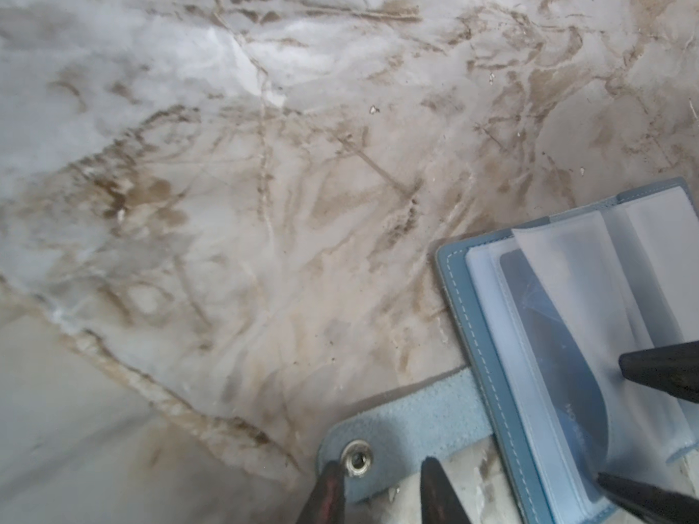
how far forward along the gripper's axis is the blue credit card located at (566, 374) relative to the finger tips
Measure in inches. That'd be 1.5 inches.
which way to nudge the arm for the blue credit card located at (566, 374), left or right Right, that's it.
